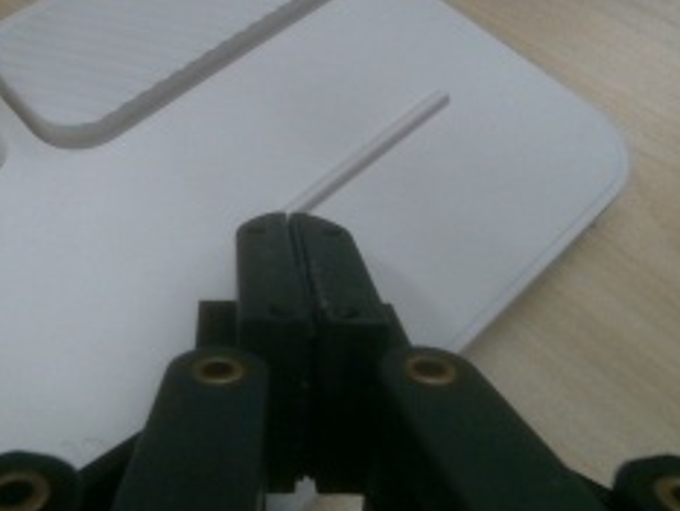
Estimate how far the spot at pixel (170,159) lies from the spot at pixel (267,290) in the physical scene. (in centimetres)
5.4
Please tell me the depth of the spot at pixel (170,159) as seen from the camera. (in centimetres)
12.3
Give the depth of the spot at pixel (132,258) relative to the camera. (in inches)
4.4
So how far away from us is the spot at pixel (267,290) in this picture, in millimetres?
81
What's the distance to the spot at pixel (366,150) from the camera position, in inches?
5.2
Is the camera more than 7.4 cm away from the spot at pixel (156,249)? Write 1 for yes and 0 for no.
1
